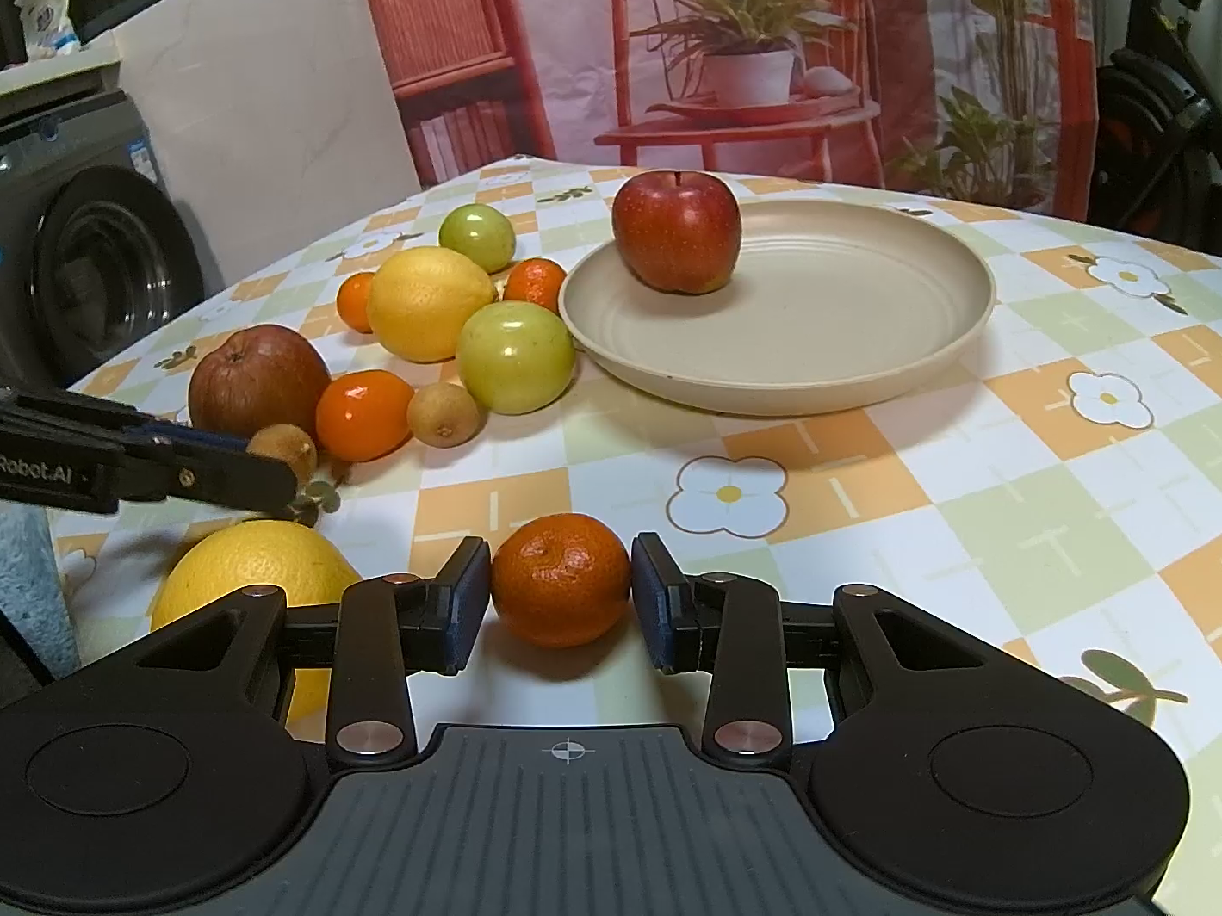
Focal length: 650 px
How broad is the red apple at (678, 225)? 0.061m
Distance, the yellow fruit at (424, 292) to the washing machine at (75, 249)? 1.164m
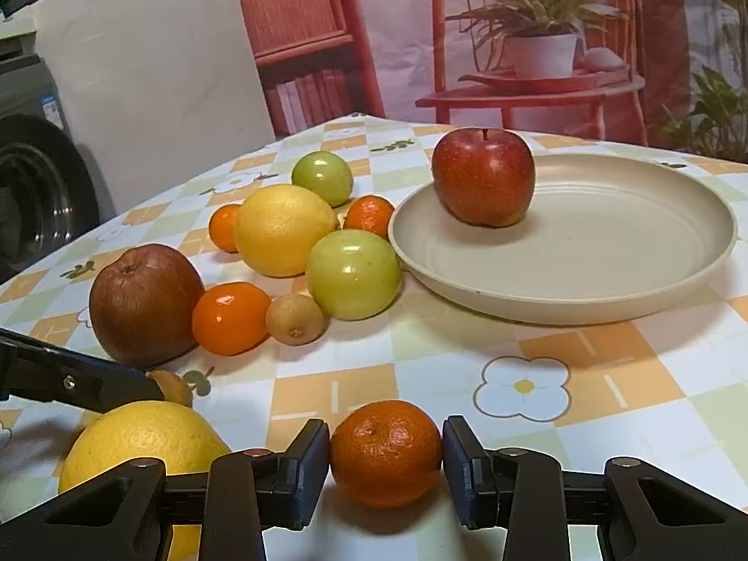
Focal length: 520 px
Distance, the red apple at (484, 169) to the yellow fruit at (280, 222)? 0.120m
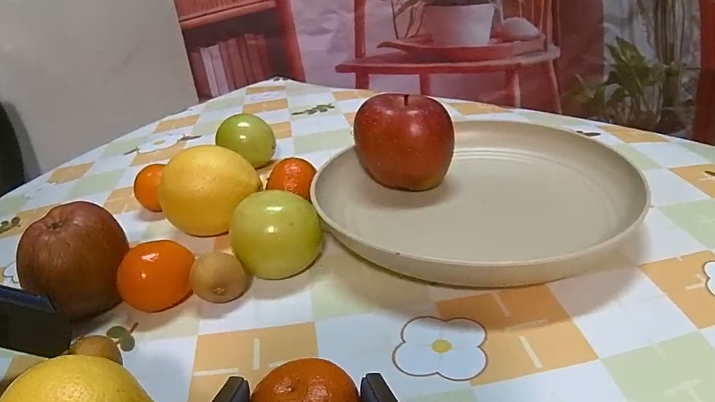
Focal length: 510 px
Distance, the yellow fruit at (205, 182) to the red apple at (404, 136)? 0.119m
